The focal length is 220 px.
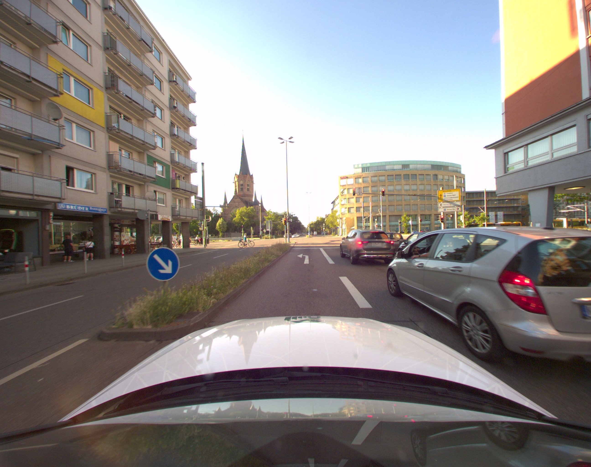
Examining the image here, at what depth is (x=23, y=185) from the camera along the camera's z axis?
10262 millimetres

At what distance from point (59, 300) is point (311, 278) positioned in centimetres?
693

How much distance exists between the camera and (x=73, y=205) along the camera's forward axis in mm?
13207

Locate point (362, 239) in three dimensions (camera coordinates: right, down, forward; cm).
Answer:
(276, 32, 974)

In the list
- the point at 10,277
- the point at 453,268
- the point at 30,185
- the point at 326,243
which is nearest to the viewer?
the point at 453,268

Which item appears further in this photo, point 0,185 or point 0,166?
point 0,166

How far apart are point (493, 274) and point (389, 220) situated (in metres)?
81.0

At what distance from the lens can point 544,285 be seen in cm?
222

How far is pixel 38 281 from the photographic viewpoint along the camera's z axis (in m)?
8.27

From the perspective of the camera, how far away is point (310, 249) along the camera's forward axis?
1943 cm

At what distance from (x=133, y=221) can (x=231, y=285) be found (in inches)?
863

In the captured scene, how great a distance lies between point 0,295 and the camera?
22.0ft

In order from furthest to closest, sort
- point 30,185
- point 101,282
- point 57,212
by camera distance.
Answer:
point 57,212 > point 30,185 > point 101,282

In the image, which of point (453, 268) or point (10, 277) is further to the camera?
point (10, 277)

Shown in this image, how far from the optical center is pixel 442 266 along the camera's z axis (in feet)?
10.8

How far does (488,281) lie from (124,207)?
2045cm

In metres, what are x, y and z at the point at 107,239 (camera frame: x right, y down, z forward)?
(-13.64, 0.50, 15.72)

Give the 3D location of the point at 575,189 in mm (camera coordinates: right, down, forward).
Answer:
(19612, -3001, 15724)

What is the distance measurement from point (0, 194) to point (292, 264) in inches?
514

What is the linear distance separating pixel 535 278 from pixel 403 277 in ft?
7.91

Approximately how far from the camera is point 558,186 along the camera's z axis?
14290 millimetres

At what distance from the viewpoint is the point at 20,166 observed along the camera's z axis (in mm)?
11300

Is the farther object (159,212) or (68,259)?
(159,212)
